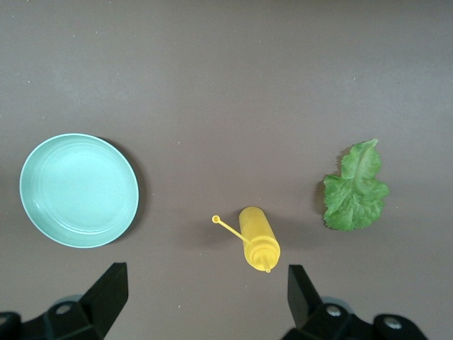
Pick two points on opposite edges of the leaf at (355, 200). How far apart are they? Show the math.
True size ≈ 13.7 cm
Opposite edges: (345, 155), (361, 227)
Size in the image = sqrt((361 - 345)^2 + (227 - 155)^2) = 74 px
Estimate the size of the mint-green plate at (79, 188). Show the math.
True size ≈ 19.9 cm
Opposite edges: (20, 190), (138, 190)
Size in the image = 138 - 20 = 118 px
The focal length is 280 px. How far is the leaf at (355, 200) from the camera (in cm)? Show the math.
Distance from the camera = focal length * true size / size in the image = 280 * 13.7 / 74 = 51.8 cm
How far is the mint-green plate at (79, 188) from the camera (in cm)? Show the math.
Distance from the camera = focal length * true size / size in the image = 280 * 19.9 / 118 = 47.2 cm
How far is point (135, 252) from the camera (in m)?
0.504
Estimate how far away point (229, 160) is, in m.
0.478
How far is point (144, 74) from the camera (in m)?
0.452
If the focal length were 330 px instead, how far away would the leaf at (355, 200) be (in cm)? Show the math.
Distance from the camera = focal length * true size / size in the image = 330 * 13.7 / 74 = 61.1 cm
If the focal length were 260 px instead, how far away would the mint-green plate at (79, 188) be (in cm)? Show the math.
Distance from the camera = focal length * true size / size in the image = 260 * 19.9 / 118 = 43.8 cm
